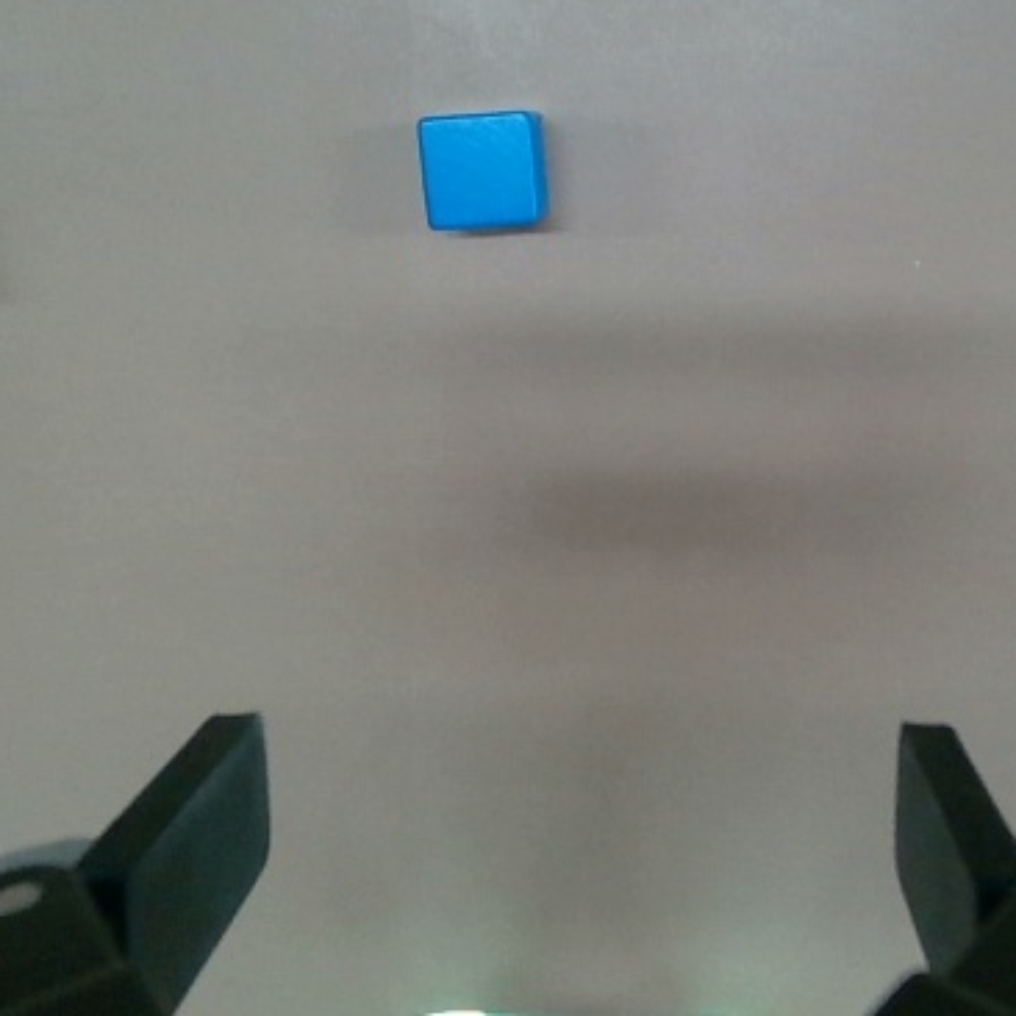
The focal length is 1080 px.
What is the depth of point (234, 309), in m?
0.535
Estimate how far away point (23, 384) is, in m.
0.544
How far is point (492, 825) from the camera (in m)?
0.599
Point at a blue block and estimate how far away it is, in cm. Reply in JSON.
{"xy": [478, 156], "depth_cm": 47.3}
